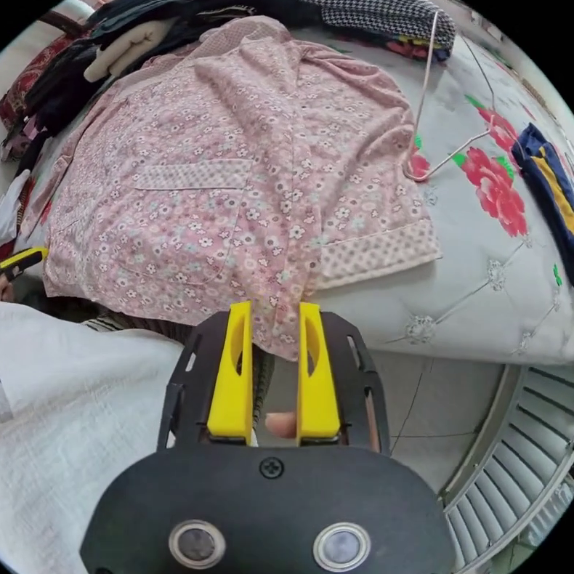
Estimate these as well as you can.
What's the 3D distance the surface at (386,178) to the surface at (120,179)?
about 30.9 cm
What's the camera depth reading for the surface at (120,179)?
about 19.4 cm
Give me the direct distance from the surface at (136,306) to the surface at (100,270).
about 7.3 cm
